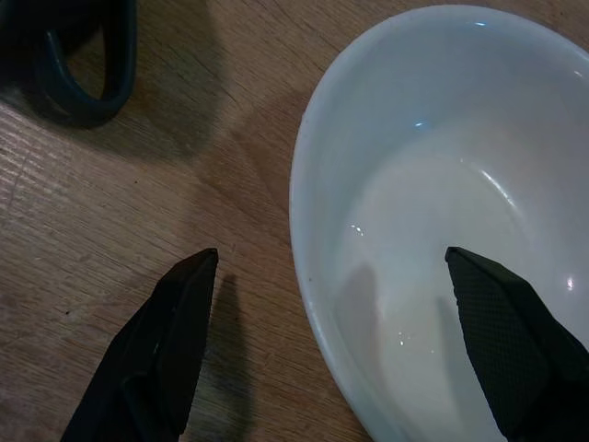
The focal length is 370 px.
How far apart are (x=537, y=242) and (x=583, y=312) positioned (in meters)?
0.030

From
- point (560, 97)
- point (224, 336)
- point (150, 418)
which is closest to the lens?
point (150, 418)

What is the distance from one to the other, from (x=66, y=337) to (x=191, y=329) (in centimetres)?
4.3

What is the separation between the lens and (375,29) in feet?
0.340

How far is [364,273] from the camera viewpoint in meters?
0.127

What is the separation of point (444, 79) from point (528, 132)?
1.72 inches

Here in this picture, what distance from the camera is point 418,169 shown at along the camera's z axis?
145 millimetres

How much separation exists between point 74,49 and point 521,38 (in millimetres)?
143

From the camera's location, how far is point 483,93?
0.139 metres

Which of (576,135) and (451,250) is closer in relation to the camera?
(451,250)

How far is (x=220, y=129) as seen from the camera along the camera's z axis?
0.419 ft

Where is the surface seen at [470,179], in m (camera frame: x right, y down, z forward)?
(0.072, -0.015, 0.152)

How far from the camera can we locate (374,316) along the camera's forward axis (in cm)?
12.4

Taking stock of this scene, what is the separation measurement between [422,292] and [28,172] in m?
0.131

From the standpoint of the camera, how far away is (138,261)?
11.0cm

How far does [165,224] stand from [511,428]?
0.102 m

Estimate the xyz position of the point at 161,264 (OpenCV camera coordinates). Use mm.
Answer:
(-40, 15, 112)

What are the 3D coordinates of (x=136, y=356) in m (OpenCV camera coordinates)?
(-0.028, 0.025, 0.066)

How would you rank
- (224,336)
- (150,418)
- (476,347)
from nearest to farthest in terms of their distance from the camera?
(150,418) < (476,347) < (224,336)

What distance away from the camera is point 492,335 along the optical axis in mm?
84

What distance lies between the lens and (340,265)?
12.4cm

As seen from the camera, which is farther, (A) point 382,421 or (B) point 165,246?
(B) point 165,246

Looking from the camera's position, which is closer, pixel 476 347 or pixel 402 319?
pixel 476 347
